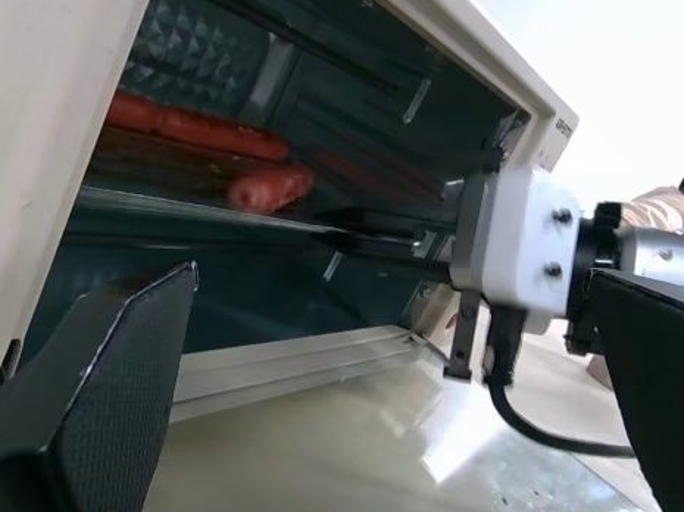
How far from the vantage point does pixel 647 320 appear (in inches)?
3.27

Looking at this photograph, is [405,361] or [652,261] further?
[405,361]

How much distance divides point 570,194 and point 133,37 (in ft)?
0.482

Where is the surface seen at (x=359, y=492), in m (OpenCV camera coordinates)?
(0.008, 0.103, 0.252)

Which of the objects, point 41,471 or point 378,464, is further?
point 378,464

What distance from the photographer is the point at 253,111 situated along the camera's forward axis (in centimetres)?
40.5

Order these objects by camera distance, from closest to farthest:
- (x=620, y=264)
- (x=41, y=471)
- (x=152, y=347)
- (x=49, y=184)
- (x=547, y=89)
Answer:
(x=41, y=471), (x=152, y=347), (x=49, y=184), (x=620, y=264), (x=547, y=89)

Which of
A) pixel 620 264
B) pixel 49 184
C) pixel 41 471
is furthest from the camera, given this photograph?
pixel 620 264

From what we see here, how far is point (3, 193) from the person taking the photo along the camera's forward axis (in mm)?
132

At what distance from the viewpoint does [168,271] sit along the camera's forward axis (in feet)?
0.301

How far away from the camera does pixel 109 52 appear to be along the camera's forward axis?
0.122 meters

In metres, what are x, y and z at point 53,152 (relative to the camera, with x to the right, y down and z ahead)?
(-0.063, -0.023, 0.126)

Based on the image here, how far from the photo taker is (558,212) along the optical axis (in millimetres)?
195

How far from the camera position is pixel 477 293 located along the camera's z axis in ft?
0.731

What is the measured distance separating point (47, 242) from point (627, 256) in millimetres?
204

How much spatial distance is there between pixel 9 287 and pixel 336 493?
0.161 m

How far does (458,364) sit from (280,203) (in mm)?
146

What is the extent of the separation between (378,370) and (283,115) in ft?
0.633

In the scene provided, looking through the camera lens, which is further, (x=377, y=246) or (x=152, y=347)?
(x=377, y=246)

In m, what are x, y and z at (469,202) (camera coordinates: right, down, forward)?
(0.048, -0.020, 0.217)

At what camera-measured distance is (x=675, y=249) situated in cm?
23.2

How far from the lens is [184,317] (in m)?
0.098

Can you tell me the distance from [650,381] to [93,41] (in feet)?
0.395
